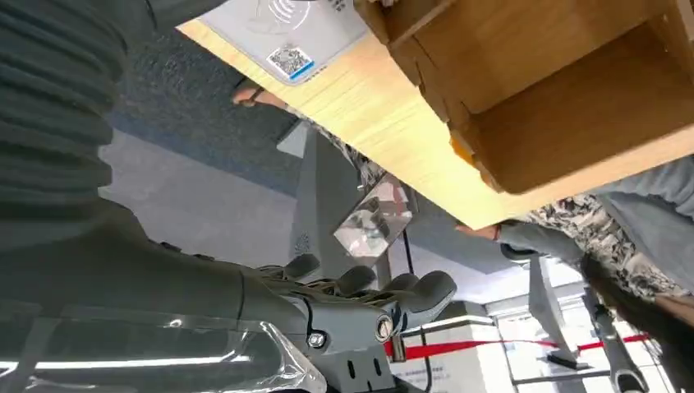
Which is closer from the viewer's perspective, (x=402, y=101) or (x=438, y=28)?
(x=438, y=28)

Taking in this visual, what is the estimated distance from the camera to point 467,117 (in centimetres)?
21.9

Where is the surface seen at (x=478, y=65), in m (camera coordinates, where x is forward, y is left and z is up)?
(0.207, -0.077, 0.076)

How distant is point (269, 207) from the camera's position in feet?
6.316

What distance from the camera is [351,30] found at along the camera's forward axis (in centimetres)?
22.3

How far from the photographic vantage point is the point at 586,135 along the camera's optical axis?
7.17 inches

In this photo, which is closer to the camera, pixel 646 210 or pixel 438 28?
pixel 438 28

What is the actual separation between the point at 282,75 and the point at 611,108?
194 millimetres

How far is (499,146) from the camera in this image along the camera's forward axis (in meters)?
0.213

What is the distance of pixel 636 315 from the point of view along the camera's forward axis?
76.8 cm

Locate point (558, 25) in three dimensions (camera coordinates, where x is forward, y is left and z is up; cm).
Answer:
(18.6, -11.1, 9.0)

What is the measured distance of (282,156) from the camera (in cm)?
155.9

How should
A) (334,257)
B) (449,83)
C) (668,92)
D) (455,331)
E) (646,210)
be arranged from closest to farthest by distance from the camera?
(668,92) < (449,83) < (646,210) < (334,257) < (455,331)

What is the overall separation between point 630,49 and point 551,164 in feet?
0.226

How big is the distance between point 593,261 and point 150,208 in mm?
1863

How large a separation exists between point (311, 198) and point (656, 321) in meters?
0.940

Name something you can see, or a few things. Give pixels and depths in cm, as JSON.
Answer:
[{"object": "flat white sensor", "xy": [282, 33], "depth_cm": 21.7}]

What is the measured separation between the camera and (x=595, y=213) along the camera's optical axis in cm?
74.6
